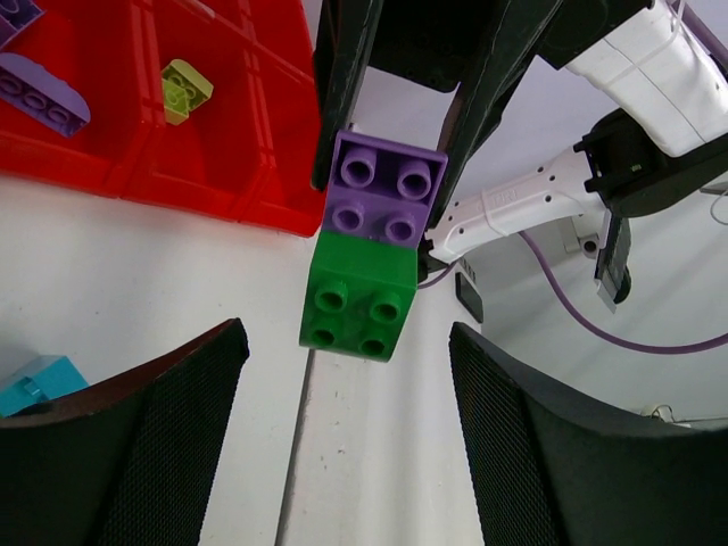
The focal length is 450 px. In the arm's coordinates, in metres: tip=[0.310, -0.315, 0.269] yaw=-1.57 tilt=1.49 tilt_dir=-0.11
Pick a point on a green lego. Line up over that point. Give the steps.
Green lego: at (362, 279)
Going straight down, the gripper lands at: (22, 423)
Offset right in the image ≈ -0.022 m (measured parallel to the ground, though from here the point appears right of the landing spot)
Offset up in the image ≈ 0.000 m
Image right, in the arm's axes = (cos(yaw), sin(yaw)) = (cos(-1.57), sin(-1.57)) = (0.001, -1.000)
Image up, in the arm's axes = (-sin(yaw), cos(yaw)) = (1.000, 0.001)
Move = offset right * image right + offset up * image up = -0.022 * (0.001, -1.000) + 0.000 * (1.000, 0.001) = (0.000, 0.022) m
Target = tip + move = (0.310, -0.315) + (0.000, 0.022) = (0.310, -0.293) m
Length of the move = sqrt(0.000^2 + 0.022^2) = 0.022 m
Lined up before moving (within 0.02 m)? 0.022 >= 0.02, so no
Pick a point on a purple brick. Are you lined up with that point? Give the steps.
Purple brick: at (382, 182)
Going straight down, the gripper lands at: (22, 423)
Offset right in the image ≈ -0.027 m (measured parallel to the ground, though from here the point appears right of the landing spot)
Offset up in the image ≈ 0.027 m
Image right, in the arm's axes = (cos(yaw), sin(yaw)) = (cos(-1.57), sin(-1.57)) = (0.001, -1.000)
Image up, in the arm's axes = (-sin(yaw), cos(yaw)) = (1.000, 0.001)
Move = offset right * image right + offset up * image up = -0.027 * (0.001, -1.000) + 0.027 * (1.000, 0.001) = (0.027, 0.027) m
Target = tip + move = (0.310, -0.315) + (0.027, 0.027) = (0.337, -0.288) m
Length of the move = sqrt(0.027^2 + 0.027^2) = 0.038 m
Lined up (within 0.02 m)? 0.038 >= 0.02, so no
